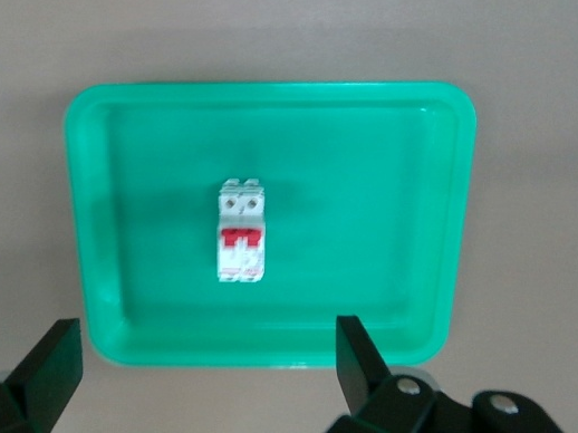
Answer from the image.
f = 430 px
The green tray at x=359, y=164 — left of the gripper or not?
Answer:
no
How much do I need to move up or down, in my own frame, to center the gripper on the green tray?
Answer:
up 1.4in
Report the distance the green tray lies ahead of the fingertips along the gripper's heading.
Answer:
8.8in
